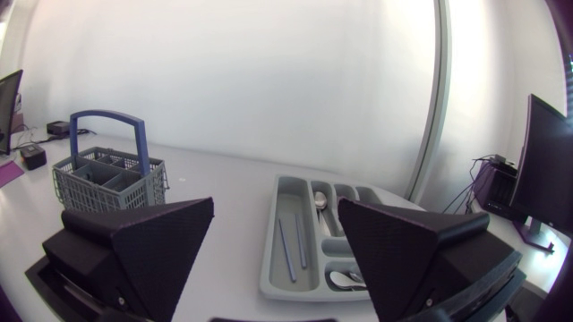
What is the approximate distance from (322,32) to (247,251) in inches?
30.42

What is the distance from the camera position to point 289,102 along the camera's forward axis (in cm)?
76.5

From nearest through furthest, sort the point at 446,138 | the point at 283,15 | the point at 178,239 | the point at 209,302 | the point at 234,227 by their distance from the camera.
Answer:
the point at 178,239
the point at 209,302
the point at 234,227
the point at 283,15
the point at 446,138

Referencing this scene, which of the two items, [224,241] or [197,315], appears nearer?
[197,315]

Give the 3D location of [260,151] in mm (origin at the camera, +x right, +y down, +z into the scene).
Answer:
(-73, 4, 814)

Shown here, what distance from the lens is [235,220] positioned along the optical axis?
407 mm

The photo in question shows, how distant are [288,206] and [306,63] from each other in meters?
0.533

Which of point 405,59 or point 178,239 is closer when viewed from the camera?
point 178,239

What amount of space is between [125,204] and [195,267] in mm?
143

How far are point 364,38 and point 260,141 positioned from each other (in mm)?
614

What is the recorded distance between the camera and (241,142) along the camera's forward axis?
31.61 inches

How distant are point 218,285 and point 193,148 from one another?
65.9 centimetres

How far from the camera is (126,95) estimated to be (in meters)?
0.732

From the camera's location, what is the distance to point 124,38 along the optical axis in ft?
2.152

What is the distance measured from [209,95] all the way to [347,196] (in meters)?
0.619

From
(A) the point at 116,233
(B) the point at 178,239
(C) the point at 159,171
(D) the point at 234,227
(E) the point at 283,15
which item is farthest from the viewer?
(E) the point at 283,15

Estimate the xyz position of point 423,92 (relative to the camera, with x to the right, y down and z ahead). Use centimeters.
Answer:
(68.2, -27.3, 75.0)

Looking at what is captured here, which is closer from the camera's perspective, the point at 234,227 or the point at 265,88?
the point at 234,227

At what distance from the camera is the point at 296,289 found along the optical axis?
254mm

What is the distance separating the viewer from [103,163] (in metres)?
0.279

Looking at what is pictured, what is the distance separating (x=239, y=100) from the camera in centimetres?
76.0

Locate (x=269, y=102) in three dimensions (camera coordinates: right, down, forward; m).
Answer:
(-0.032, -0.184, 0.764)

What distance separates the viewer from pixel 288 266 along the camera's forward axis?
0.299 meters
